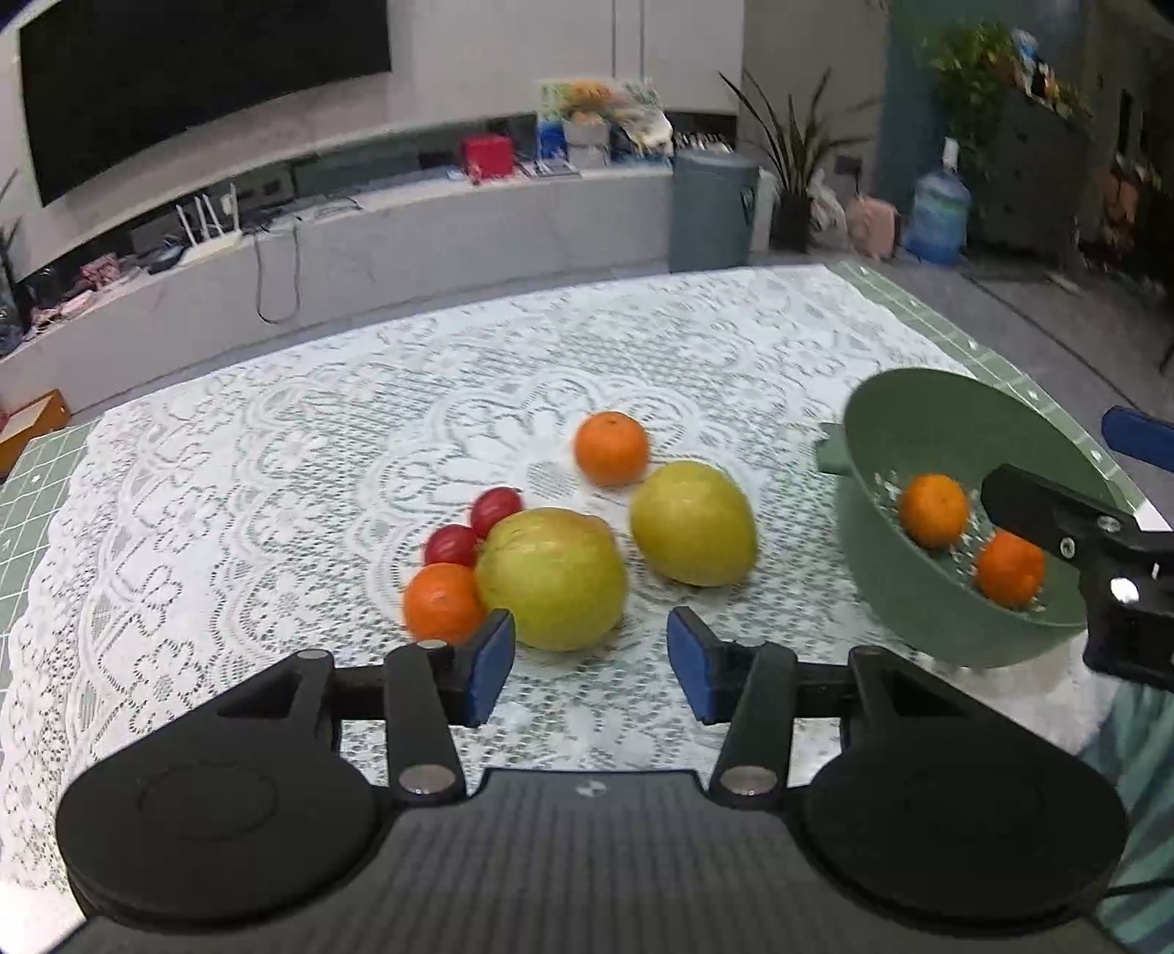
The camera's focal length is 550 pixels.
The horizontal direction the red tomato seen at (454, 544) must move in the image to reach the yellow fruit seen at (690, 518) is right.
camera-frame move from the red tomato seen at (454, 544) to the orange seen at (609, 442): 0.08m right, 0.06m up and 0.04m forward
